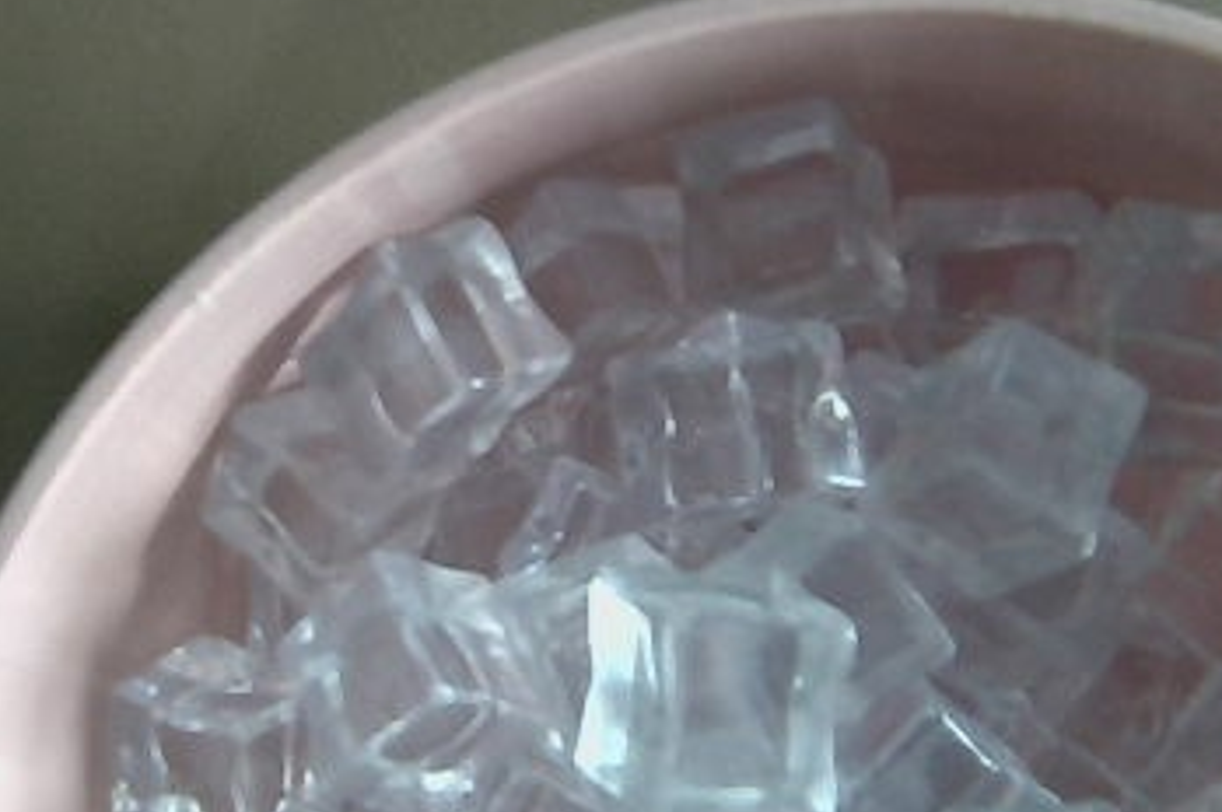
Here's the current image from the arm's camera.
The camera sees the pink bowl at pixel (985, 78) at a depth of 17 cm.
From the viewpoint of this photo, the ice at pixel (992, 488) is 18 cm away.
